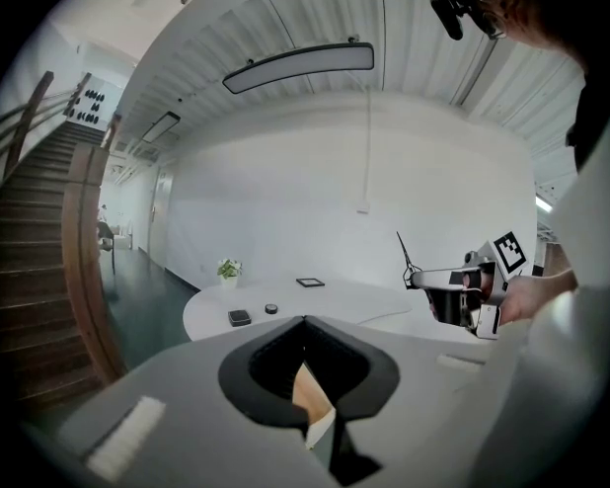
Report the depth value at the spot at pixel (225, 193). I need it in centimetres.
155.4
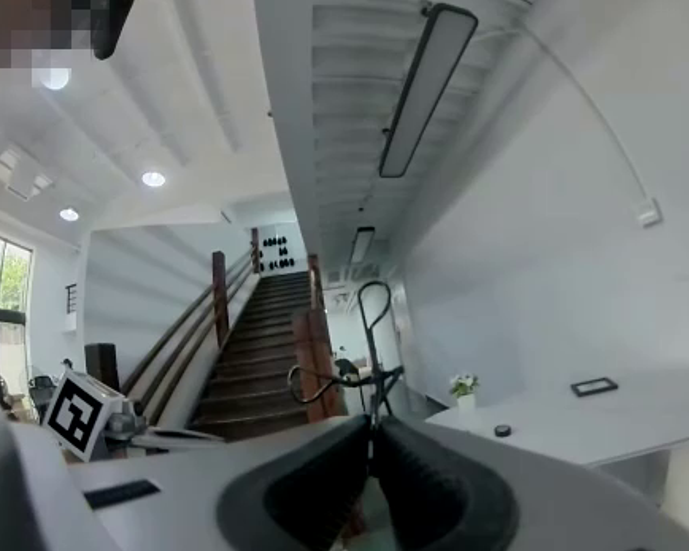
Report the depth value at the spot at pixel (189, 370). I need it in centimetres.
207.9
